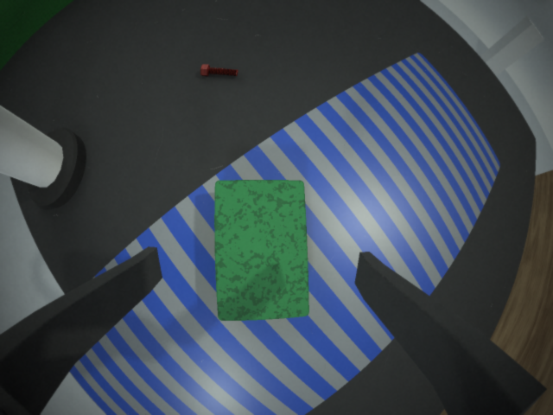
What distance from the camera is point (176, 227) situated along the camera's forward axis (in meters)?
0.193

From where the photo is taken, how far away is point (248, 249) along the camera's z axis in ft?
0.538

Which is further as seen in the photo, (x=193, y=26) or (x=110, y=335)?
(x=193, y=26)

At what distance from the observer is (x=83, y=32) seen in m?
0.214

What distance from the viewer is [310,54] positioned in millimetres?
246

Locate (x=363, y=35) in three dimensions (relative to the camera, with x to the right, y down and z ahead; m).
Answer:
(0.131, -0.259, 0.270)

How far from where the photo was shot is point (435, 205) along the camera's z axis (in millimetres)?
234

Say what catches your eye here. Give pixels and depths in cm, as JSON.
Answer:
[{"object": "sponge", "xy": [261, 250], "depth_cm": 16.5}, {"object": "bolt", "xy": [208, 71], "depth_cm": 21.5}]

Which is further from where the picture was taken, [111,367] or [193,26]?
[193,26]

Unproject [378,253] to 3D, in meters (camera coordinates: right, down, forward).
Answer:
(0.101, 0.046, 0.214)

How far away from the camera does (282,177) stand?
214mm

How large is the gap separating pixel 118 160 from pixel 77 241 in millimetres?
95

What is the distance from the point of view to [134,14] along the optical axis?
23.0 centimetres

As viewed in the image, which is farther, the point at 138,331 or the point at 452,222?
the point at 452,222

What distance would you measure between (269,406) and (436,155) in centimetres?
34.9

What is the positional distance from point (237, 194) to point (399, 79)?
0.916ft

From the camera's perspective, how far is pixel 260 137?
21.8 cm

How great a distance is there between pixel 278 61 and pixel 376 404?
418 mm
